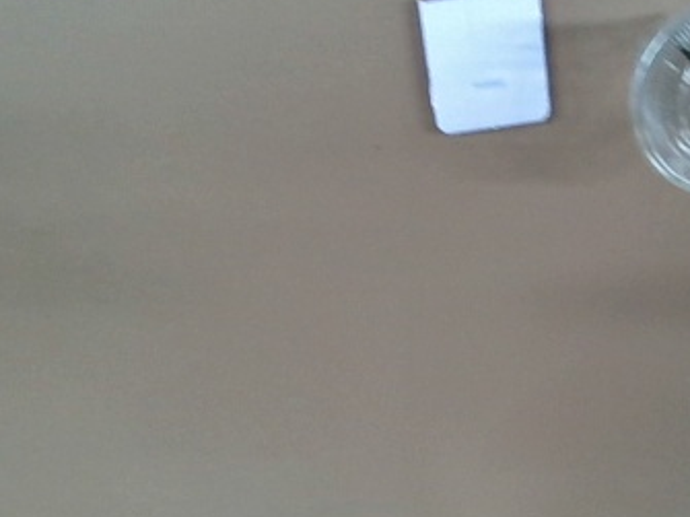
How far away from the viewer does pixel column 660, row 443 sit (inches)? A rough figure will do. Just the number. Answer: 23
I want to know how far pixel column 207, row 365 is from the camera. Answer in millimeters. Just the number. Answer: 636
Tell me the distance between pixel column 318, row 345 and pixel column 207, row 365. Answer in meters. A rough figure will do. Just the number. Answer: 0.09
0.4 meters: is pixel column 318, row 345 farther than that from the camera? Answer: Yes.
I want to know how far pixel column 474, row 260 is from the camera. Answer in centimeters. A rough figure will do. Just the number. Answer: 57
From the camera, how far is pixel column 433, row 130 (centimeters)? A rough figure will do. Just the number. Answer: 54
